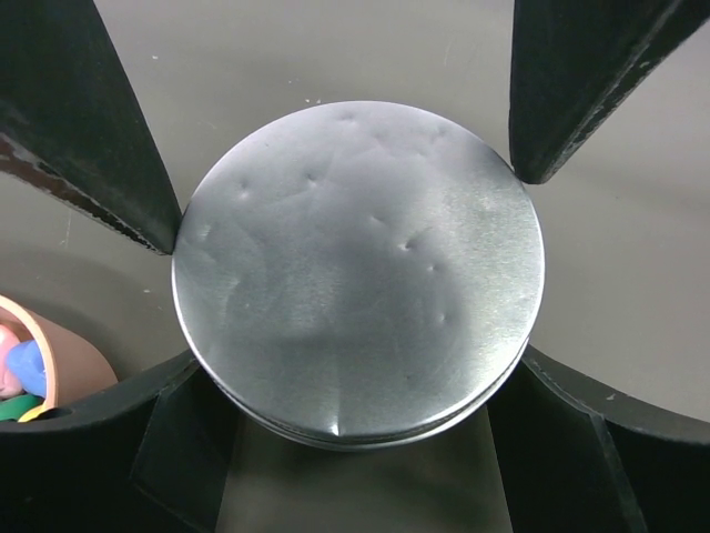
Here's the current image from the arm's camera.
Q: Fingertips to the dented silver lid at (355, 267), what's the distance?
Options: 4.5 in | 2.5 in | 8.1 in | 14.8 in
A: 2.5 in
